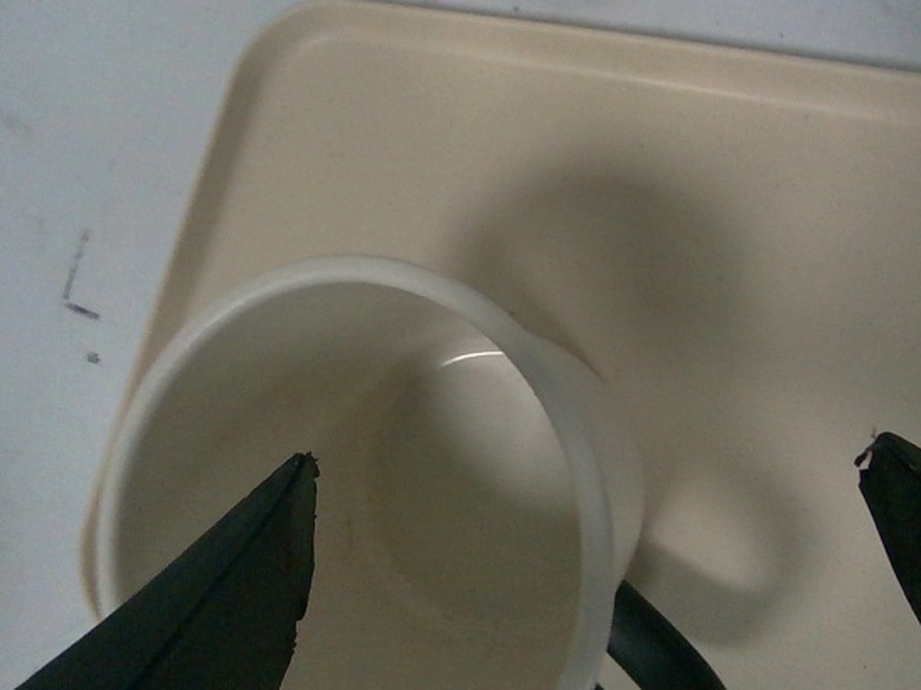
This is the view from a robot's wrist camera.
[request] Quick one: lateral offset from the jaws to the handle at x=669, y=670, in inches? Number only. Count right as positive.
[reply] 1.1
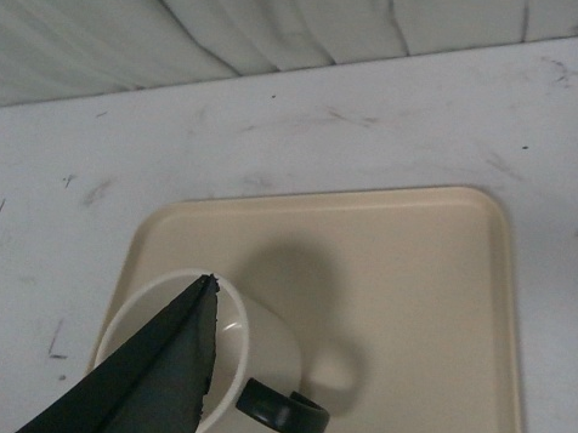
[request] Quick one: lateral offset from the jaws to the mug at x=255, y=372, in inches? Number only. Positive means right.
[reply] -2.4
